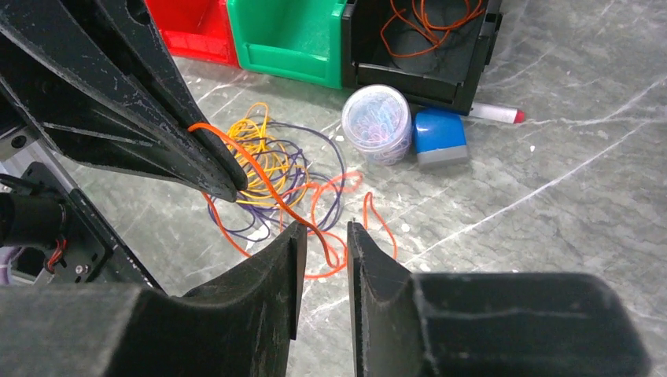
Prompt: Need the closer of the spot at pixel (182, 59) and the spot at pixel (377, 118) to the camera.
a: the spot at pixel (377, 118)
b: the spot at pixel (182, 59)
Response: a

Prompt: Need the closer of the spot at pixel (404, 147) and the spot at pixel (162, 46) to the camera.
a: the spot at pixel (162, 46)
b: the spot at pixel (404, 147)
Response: a

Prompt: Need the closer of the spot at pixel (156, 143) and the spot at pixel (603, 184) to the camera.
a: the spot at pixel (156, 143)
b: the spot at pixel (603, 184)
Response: a

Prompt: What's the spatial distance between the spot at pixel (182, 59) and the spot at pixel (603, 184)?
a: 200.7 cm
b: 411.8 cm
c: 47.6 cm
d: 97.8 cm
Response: c

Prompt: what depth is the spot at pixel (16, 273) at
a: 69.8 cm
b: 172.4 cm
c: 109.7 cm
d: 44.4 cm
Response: d

